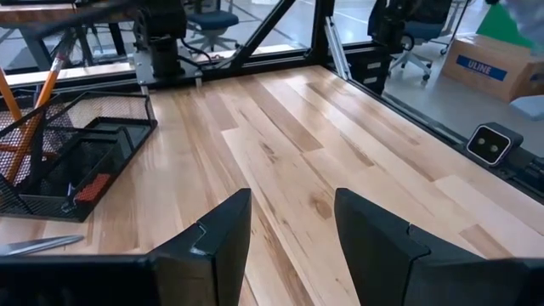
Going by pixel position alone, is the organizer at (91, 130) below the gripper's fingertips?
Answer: No.
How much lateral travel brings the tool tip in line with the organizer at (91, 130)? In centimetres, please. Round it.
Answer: Left: 25 centimetres.
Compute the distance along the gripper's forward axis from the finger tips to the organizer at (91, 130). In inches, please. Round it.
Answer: 10 inches.
